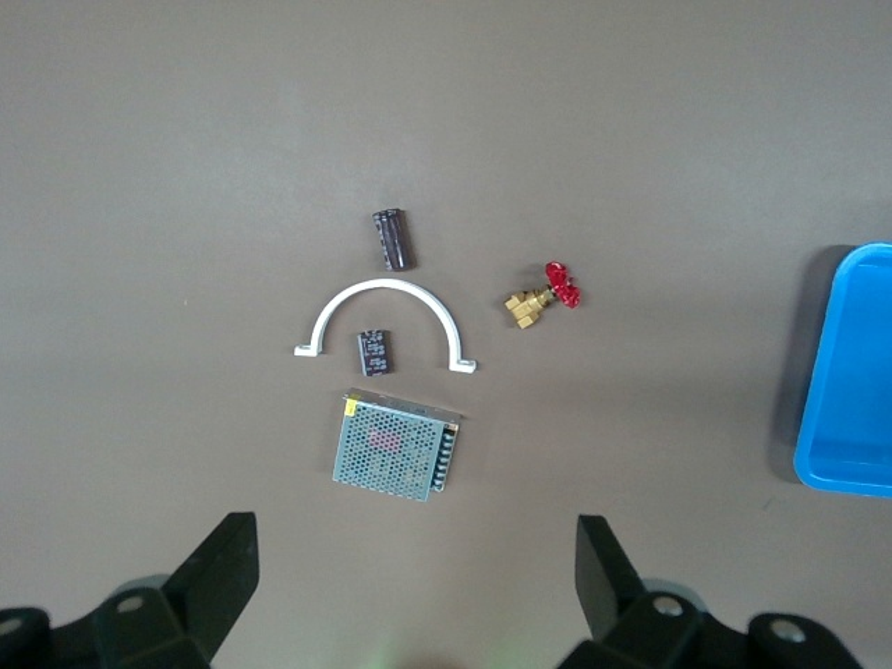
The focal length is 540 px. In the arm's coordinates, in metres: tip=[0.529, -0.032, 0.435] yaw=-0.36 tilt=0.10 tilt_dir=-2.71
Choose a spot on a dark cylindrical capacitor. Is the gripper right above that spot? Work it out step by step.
Dark cylindrical capacitor: pixel (392, 219)
Where the gripper would land: (468, 334)
Gap right in the image ~ -0.077 m
Gap up in the image ~ 0.124 m
Image right, in the arm's axes = (cos(yaw), sin(yaw)) = (cos(-0.36), sin(-0.36)) = (0.936, -0.352)
Image up, in the arm's axes = (-sin(yaw), cos(yaw)) = (0.352, 0.936)
Move = gap right * image right + gap up * image up = -0.077 * (0.936, -0.352) + 0.124 * (0.352, 0.936) = (-0.028, 0.143) m
New position = tip + move = (0.529, -0.032) + (-0.028, 0.143) = (0.501, 0.111) m
Length of the move = sqrt((-0.028)**2 + 0.143**2) = 0.146 m
Lined up (within 0.02 m)? 0.146 >= 0.02, so no
